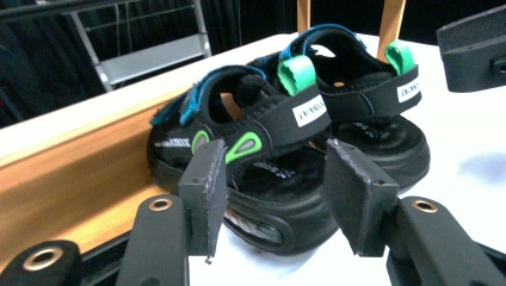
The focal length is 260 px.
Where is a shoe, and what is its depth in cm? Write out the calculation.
Location: (216, 110)
Opposite edges: (233, 65), (245, 241)
Span in the image = sqrt((245 - 233)**2 + (241 - 65)**2) = 176 px
Actual span ~ 11.0 cm
Distance = focal length * actual span / span in the image = 260 * 11.0 / 176 = 16.2 cm
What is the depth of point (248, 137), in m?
0.127
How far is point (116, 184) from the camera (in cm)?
22.3
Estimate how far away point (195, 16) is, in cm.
211.4
